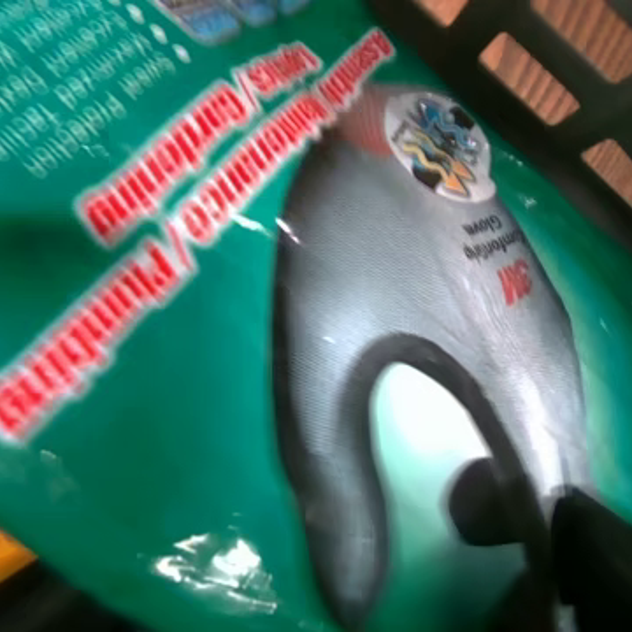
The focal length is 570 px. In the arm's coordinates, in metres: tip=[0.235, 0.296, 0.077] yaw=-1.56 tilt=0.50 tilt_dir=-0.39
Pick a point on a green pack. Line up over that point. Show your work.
Green pack: at (211, 295)
Going straight down, the gripper lands at: (357, 519)
Gap right in the image ≈ -0.024 m
Gap up in the image ≈ 0.037 m
Image right, in the arm's axes = (cos(yaw), sin(yaw)) = (cos(-1.56), sin(-1.56)) = (0.011, -1.000)
Image up, in the arm's axes = (-sin(yaw), cos(yaw)) = (1.000, 0.011)
Move = gap right × image right + gap up × image up = -0.024 × (0.011, -1.000) + 0.037 × (1.000, 0.011) = (0.037, 0.024) m
Goal = tip + move = (0.235, 0.296) + (0.037, 0.024) = (0.272, 0.320) m
Length of the move = √(0.037² + 0.024²) = 0.044 m
Lined up before moving (within 0.02 m)? 0.044 ≥ 0.02, so no
